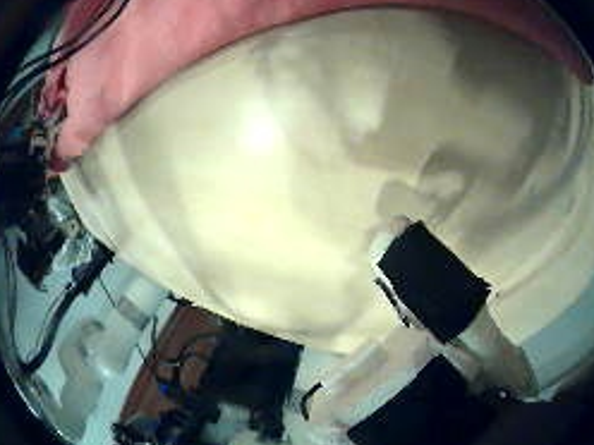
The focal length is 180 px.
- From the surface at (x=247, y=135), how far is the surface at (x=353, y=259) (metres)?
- 0.092 m
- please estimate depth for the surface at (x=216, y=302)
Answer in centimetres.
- 25.4 cm
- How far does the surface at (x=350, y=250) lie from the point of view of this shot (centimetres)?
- 10.4 cm
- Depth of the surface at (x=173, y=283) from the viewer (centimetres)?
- 27.8 cm
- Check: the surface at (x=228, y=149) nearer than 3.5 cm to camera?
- no
